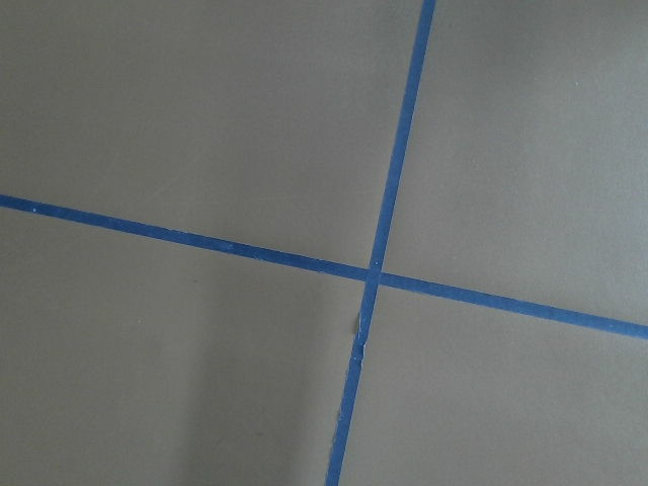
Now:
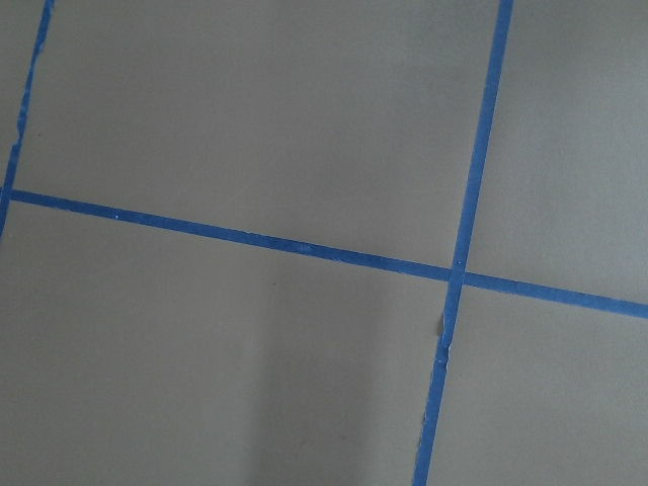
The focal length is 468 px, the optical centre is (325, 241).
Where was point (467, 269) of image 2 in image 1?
[383, 270]
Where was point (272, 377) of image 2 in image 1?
[191, 374]
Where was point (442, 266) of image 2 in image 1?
[360, 266]
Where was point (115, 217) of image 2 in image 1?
[33, 210]
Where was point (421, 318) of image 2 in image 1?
[339, 316]
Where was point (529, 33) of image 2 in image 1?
[446, 45]
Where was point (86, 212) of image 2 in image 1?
[2, 204]
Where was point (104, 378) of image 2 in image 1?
[18, 375]
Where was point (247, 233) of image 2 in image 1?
[169, 230]
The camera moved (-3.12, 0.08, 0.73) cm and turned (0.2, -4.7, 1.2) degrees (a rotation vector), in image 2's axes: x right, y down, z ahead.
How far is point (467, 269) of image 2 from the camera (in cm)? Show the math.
Match in image 1: (383, 270)
Lens distortion: small
With the camera's turn undone = (383, 270) rotated by (-0.2, 4.7, -1.2) degrees = (423, 270)
Parallax in x = 423 - 467 = -44 px
Pixels from centre = 423 - 325 = 98 px
Depth = (focal length × move right - pixels from centre × move ahead) / parallax = (468 × (-3.12) - 98 × 0.73) / (-44) = (-1460.16 - 71.54) / (-44) = -1531.7 / (-44) = 34.8 cm
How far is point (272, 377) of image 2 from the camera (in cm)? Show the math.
Match in image 1: (191, 374)
Lens distortion: small
With the camera's turn undone = (191, 374) rotated by (-0.2, 4.7, -1.2) degrees = (234, 375)
Parallax in x = 234 - 272 = -38 px
Pixels from centre = 234 - 325 = -91 px
Depth = (focal length × move right - pixels from centre × move ahead) / parallax = (468 × (-3.12) - (-91) × 0.73) / (-38) = (-1460.16 - (-66.43)) / (-38) = -1393.73 / (-38) = 36.7 cm
